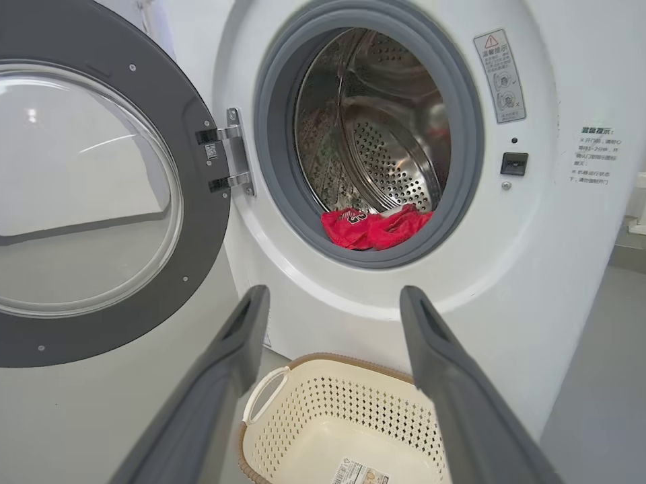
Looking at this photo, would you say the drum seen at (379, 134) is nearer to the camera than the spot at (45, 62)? Nope
